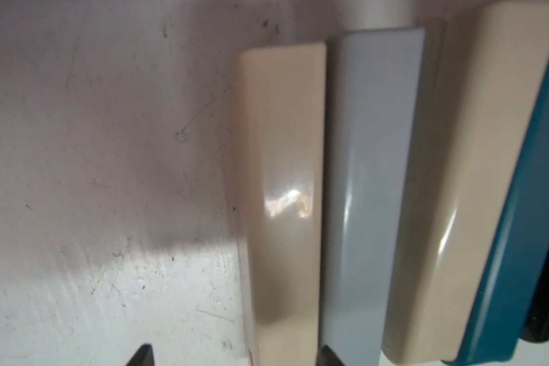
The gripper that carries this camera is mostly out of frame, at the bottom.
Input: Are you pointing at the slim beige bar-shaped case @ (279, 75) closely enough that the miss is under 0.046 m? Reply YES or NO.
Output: NO.
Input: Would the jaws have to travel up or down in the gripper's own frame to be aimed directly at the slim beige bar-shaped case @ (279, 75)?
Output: Up.
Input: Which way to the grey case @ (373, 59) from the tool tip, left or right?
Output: Right.
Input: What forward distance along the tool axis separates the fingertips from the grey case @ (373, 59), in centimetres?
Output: 3.3 cm.
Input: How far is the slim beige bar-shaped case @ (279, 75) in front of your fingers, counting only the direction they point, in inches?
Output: 1.1 in.
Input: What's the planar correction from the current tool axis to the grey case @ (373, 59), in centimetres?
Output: Right 4.2 cm and up 8.2 cm.
